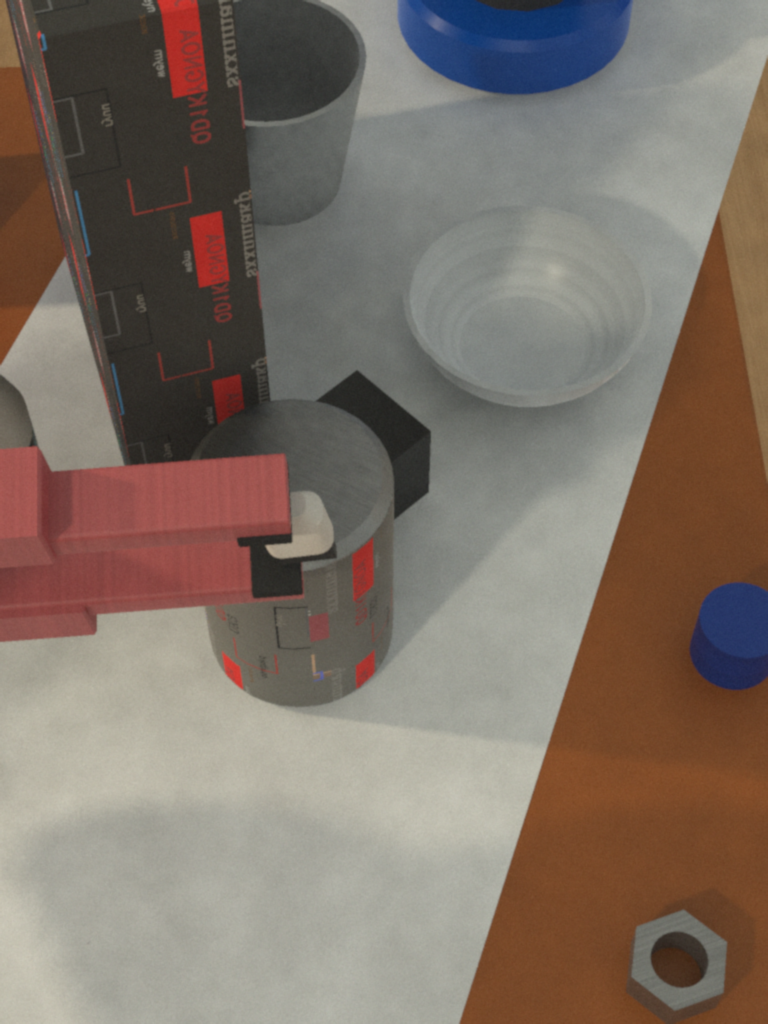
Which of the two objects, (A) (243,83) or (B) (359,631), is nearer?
(B) (359,631)

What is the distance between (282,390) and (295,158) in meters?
0.106

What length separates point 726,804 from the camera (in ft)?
2.148

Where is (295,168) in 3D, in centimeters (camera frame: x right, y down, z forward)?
(-4.0, -15.6, 78.0)

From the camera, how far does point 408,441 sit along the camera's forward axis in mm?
695

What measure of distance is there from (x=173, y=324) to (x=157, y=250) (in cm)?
3.8

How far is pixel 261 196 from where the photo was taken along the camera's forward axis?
798 mm

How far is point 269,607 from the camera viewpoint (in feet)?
2.001

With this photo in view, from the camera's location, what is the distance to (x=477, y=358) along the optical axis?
770 millimetres

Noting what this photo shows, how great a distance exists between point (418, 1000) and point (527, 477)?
232mm

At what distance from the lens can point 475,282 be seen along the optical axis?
785 millimetres

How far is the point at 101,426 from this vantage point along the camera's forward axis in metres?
0.754

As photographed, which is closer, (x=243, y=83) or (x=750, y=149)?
(x=243, y=83)

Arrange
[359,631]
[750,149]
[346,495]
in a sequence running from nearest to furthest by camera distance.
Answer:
[346,495], [359,631], [750,149]

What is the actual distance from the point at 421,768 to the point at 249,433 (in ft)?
0.491

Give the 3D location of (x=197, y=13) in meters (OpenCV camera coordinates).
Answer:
(-0.053, -0.143, 0.491)

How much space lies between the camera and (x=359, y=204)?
2.714 feet
